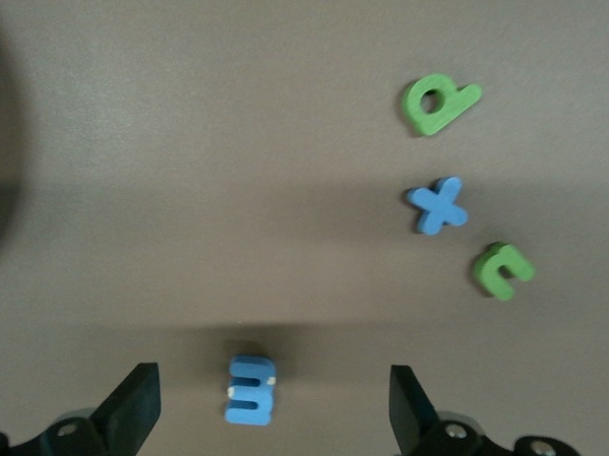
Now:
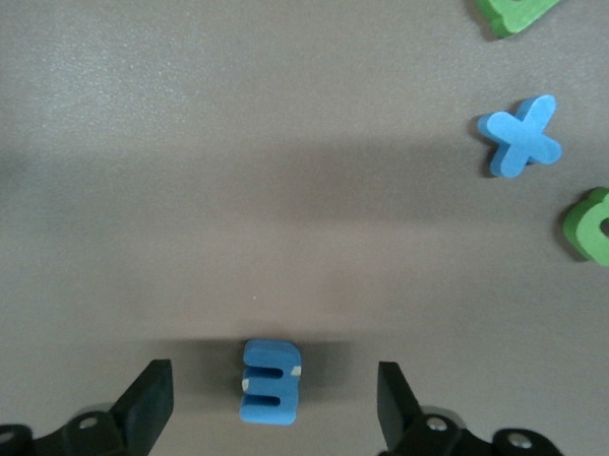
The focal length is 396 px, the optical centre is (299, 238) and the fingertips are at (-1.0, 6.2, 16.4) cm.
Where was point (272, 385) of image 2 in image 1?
[252, 392]
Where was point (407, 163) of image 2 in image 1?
[356, 217]
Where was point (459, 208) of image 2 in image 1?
[395, 254]
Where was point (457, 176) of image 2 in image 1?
[393, 231]
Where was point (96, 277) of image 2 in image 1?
[111, 285]
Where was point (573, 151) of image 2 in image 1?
[477, 216]
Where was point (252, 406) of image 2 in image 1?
[236, 409]
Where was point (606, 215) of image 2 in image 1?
[502, 263]
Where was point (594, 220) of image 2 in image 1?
[493, 267]
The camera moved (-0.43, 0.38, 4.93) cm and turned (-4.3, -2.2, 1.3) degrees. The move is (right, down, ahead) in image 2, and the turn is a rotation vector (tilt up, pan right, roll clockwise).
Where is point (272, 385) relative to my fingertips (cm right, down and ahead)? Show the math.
Same point in image 1: (252, 392)
Lens distortion: small
With the camera's turn undone = (252, 392) rotated by (4.3, 2.2, -1.3) degrees = (271, 359)
Disparity in y = 359 - 385 = -26 px
Pixels from centre = 359 - 238 = 121 px
Depth = (focal length * move down - pixels from centre * move ahead) / disparity = (396 * 0.38 - 121 * 4.93) / (-26) = (150.48 - 596.53) / (-26) = -446.05 / (-26) = 17.2 cm
Right of the camera = (x - centre x) * depth / focal length = (272 - 299) * 17.2 / 396 = -1.2 cm
Down from the camera = (y - centre y) * depth / focal length = (385 - 238) * 17.2 / 396 = 6.4 cm
From the fingertips = (right, down, depth) - fingertips = (-1.2, 6.4, 17.2) - (-1.0, 6.2, 16.4) = (-0.2, 0.2, 0.8) cm
Between the fingers? maybe
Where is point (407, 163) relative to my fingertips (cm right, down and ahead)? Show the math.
Same point in image 1: (356, 217)
Lens distortion: small
With the camera's turn undone = (356, 217) rotated by (4.3, 2.2, -1.3) degrees = (371, 185)
Disparity in x = 371 - 407 = -36 px
Pixels from centre = 371 - 299 = 72 px
Depth = (focal length * move right - pixels from centre * move ahead) / disparity = (396 * (-0.43) - 72 * 4.93) / (-36) = (-170.28 - 354.96) / (-36) = -525.24 / (-36) = 14.6 cm
Right of the camera = (x - centre x) * depth / focal length = (407 - 299) * 14.6 / 396 = 4.0 cm
Down from the camera = (y - centre y) * depth / focal length = (163 - 238) * 14.6 / 396 = -2.8 cm
From the fingertips = (right, down, depth) - fingertips = (4.0, -2.8, 14.6) - (-1.0, 6.2, 16.4) = (5.0, -9.0, -1.8) cm
Between the fingers? no
